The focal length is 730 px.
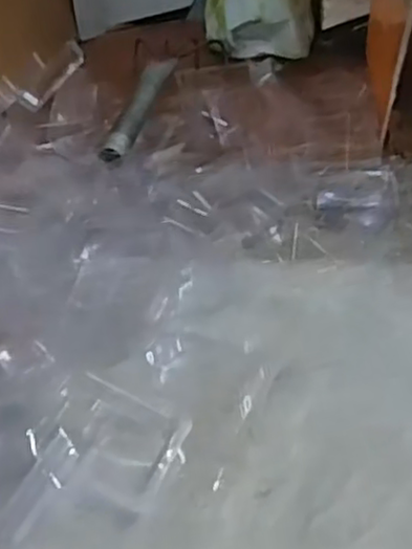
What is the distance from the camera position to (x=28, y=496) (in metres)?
0.458

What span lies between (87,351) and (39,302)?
6.4 centimetres

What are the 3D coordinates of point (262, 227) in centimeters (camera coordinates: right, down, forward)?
(4.9, -4.1, 63.0)

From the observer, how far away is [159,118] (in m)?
0.741

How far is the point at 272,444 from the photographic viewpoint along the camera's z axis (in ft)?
1.562

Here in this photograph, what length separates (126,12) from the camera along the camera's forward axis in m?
1.028

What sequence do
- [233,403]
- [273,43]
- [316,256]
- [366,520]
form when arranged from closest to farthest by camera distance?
[366,520]
[233,403]
[316,256]
[273,43]

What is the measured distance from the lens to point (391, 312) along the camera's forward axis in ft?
1.828

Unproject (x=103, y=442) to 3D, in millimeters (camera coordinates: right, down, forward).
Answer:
(-66, 107, 479)

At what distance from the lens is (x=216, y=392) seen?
0.504 m

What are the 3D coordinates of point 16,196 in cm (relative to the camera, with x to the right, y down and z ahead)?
(-16.0, -6.6, 61.6)

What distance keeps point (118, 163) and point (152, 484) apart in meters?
0.295

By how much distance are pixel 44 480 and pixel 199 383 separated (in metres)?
0.117

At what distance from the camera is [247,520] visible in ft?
1.440

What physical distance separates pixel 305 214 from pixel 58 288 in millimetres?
225

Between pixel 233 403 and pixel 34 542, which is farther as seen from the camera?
pixel 233 403

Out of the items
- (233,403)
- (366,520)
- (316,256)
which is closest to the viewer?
(366,520)

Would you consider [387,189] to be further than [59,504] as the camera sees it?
Yes

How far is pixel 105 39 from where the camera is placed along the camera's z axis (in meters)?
1.026

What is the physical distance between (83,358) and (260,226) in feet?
0.659

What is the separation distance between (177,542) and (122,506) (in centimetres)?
4.1

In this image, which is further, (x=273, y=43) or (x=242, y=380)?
(x=273, y=43)

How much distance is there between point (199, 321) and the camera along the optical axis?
1.803 feet
